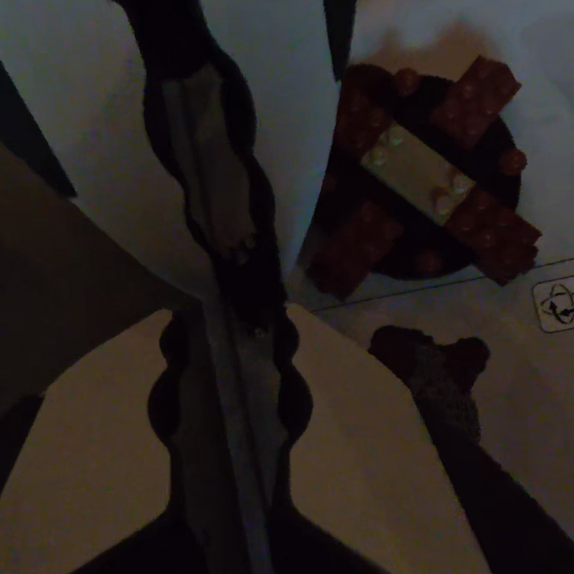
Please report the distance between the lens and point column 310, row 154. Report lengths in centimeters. 13.0 cm
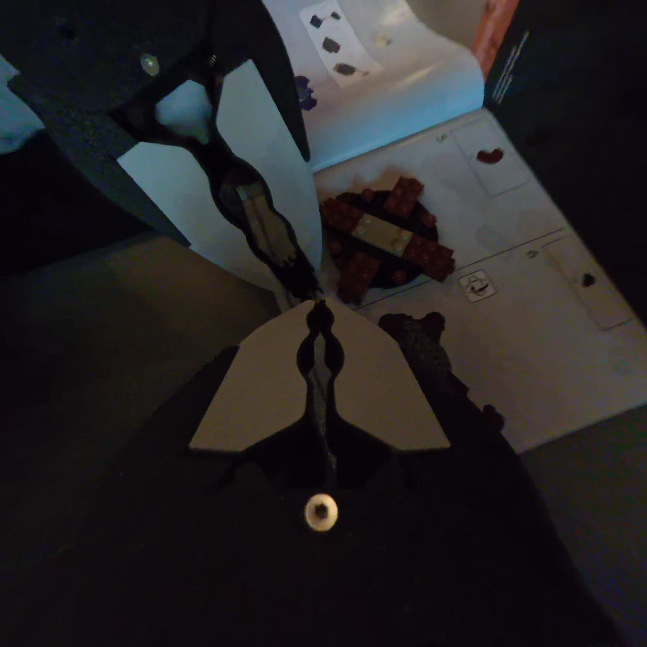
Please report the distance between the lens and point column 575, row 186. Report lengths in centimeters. 14.8 cm
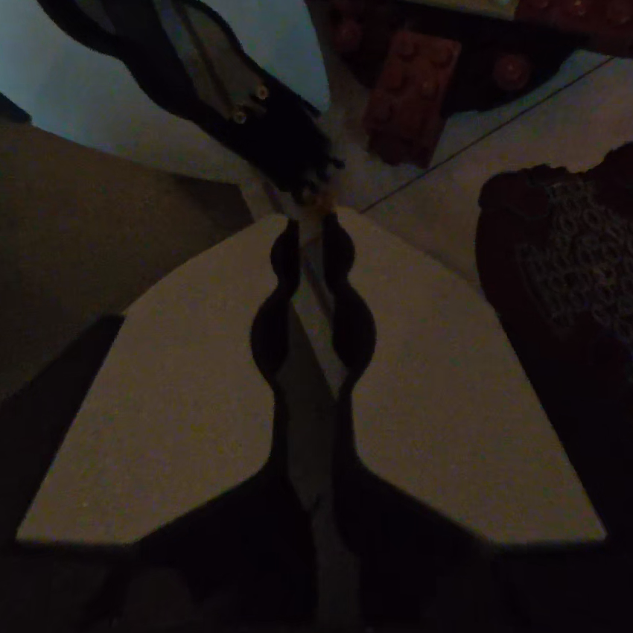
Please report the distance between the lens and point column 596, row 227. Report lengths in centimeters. 12.3 cm
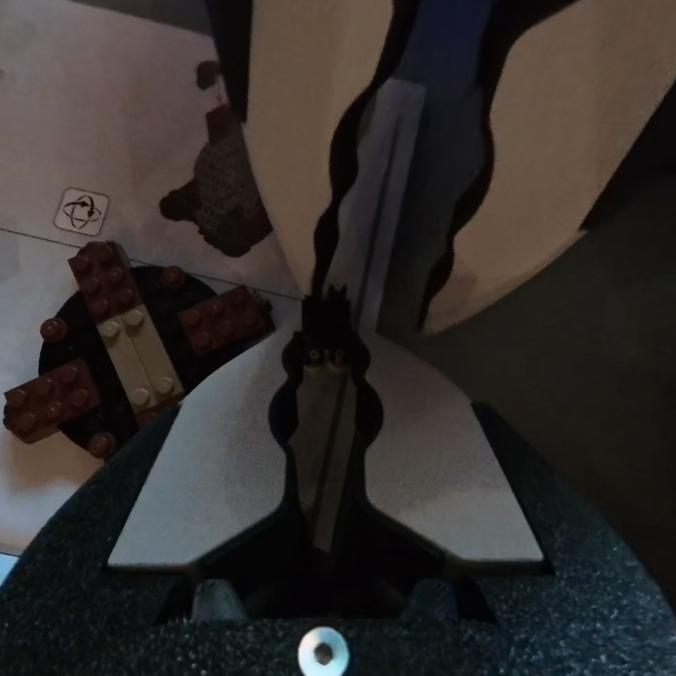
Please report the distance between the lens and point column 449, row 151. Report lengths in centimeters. 17.1 cm
